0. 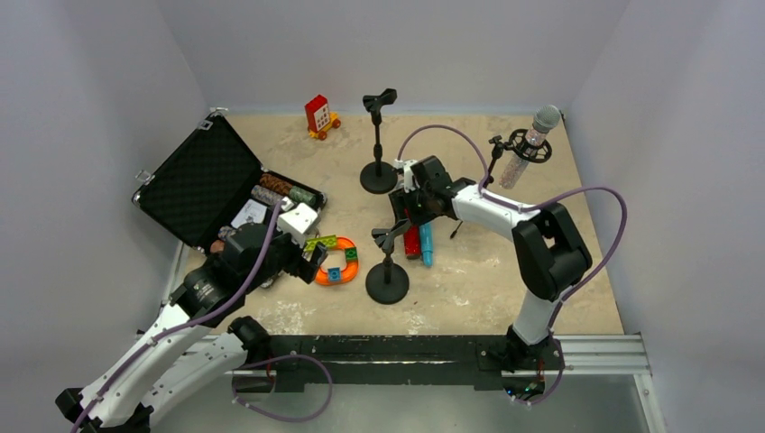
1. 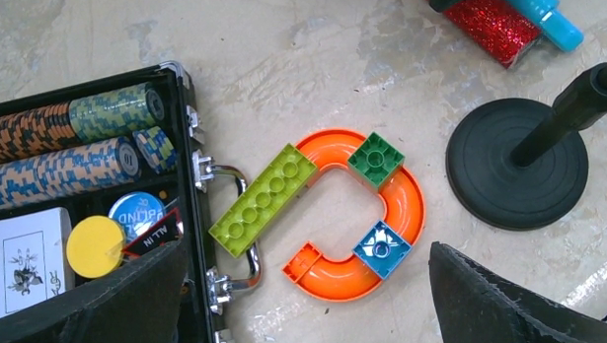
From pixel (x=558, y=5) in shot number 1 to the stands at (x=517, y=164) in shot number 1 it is 16.4 centimeters.
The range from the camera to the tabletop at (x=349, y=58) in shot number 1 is 38.6 centimeters.
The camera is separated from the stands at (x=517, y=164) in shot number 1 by 32.0 centimeters.
